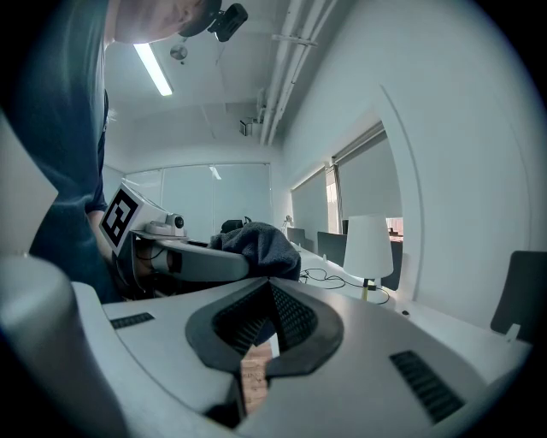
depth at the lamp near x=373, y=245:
0.29 meters.
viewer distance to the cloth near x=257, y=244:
0.12 meters.
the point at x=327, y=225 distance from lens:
1.36 meters.
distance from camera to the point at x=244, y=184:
2.46 meters.
